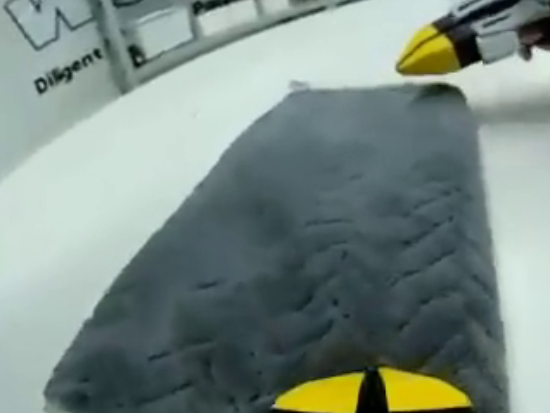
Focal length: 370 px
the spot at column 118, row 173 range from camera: 42.7 cm
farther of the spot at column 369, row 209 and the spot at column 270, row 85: The spot at column 270, row 85
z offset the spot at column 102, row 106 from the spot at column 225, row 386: 227.6 cm
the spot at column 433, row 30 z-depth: 25.7 cm
